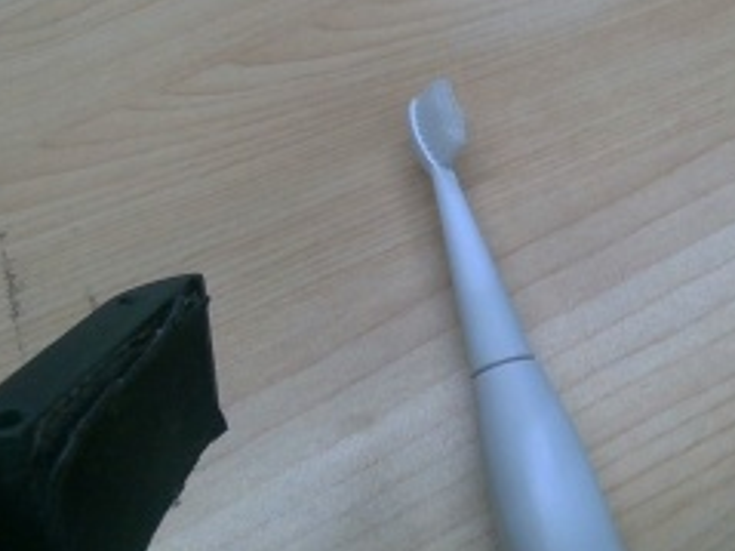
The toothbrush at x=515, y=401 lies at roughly 15 centimetres from the camera.
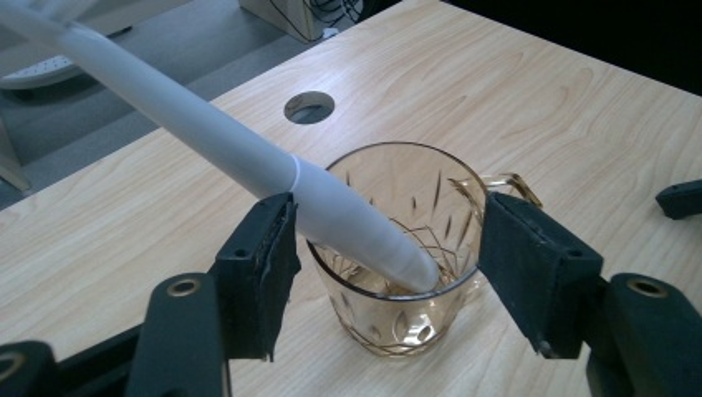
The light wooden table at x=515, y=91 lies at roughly 34 centimetres from the camera.
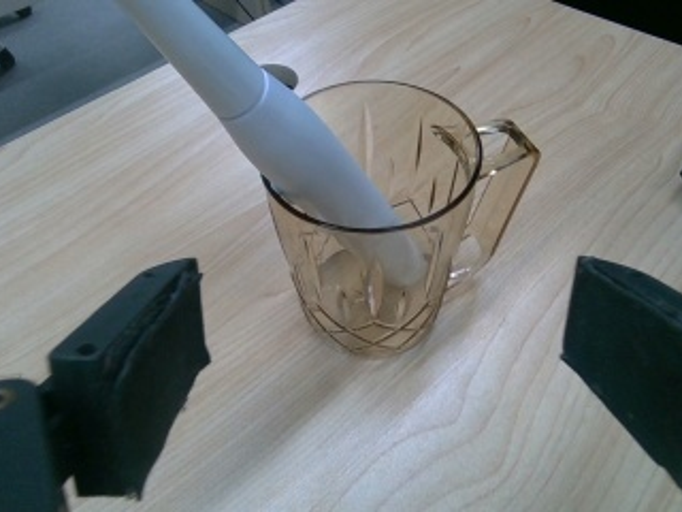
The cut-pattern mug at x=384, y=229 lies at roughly 14 centimetres from the camera.
